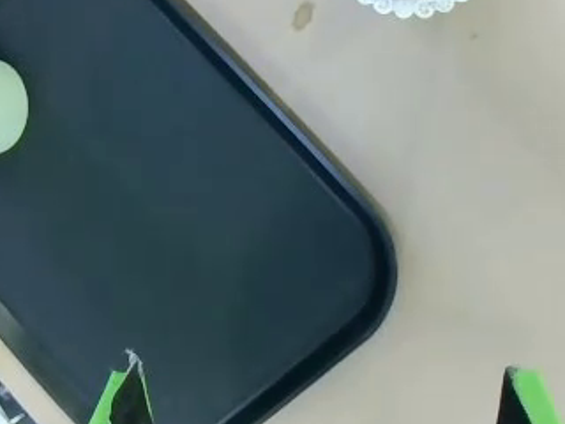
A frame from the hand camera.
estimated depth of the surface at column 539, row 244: 35 cm
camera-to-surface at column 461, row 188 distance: 35 cm
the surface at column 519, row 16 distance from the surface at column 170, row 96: 21 cm
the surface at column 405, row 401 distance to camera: 39 cm
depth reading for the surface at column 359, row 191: 35 cm
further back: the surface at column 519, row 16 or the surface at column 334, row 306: The surface at column 334, row 306
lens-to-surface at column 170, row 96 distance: 38 cm
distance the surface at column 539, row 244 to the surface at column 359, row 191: 11 cm
